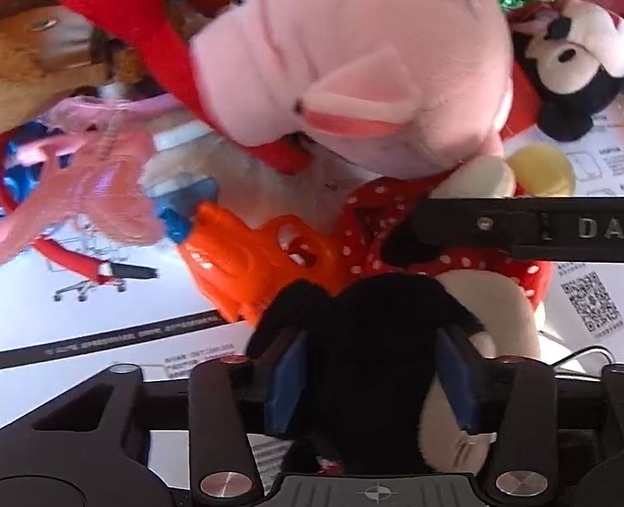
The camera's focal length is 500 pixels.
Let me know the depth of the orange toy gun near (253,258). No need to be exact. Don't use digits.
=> Two hundred eleven millimetres.
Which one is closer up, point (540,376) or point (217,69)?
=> Point (540,376).
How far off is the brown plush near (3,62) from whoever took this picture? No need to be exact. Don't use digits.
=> One hundred sixty-seven millimetres.
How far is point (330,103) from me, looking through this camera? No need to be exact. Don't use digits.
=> One hundred forty-four millimetres.
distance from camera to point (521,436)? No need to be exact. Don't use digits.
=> Seventy millimetres.
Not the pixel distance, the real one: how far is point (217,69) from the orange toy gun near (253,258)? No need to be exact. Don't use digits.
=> Seventy-nine millimetres.
